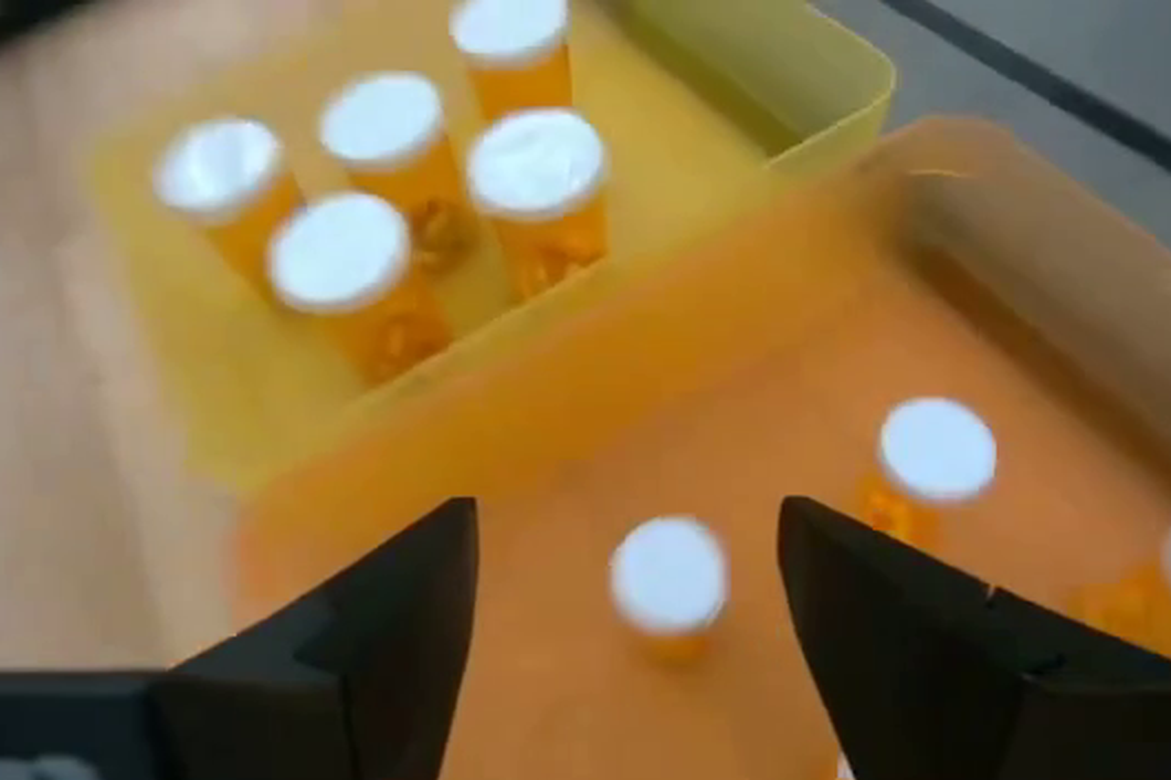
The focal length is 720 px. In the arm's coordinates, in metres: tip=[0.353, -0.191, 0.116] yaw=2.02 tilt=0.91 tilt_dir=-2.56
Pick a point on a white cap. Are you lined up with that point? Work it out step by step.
White cap: pixel (341, 244)
Where the gripper would land, going straight down: (649, 619)
Gap right in the image ≈ -0.089 m
Gap up in the image ≈ 0.119 m
Image right, in the arm's axes = (cos(yaw), sin(yaw)) = (cos(2.02), sin(2.02)) = (-0.434, 0.901)
Image up, in the arm's axes = (-sin(yaw), cos(yaw)) = (-0.901, -0.434)
Move = gap right * image right + gap up * image up = -0.089 * (-0.434, 0.901) + 0.119 * (-0.901, -0.434) = (-0.069, -0.132) m
Goal = tip + move = (0.353, -0.191) + (-0.069, -0.132) = (0.284, -0.323) m
Distance to move = sqrt((-0.069)^2 + (-0.132)^2) = 0.149 m
Lined up (within 0.02 m)? 0.149 >= 0.02, so no
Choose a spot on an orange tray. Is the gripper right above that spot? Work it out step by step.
Orange tray: pixel (940, 277)
Where the gripper would land, going straight down: (649, 619)
Gap right in the image ≈ 0.110 m
Gap up in the image ≈ 0.130 m
Image right, in the arm's axes = (cos(yaw), sin(yaw)) = (cos(2.02), sin(2.02)) = (-0.434, 0.901)
Image up, in the arm's axes = (-sin(yaw), cos(yaw)) = (-0.901, -0.434)
Move = gap right * image right + gap up * image up = 0.110 * (-0.434, 0.901) + 0.130 * (-0.901, -0.434) = (-0.165, 0.043) m
Goal = tip + move = (0.353, -0.191) + (-0.165, 0.043) = (0.188, -0.148) m
Distance to move = sqrt((-0.165)^2 + 0.043^2) = 0.171 m
Lined up (within 0.02 m)? 0.171 >= 0.02, so no
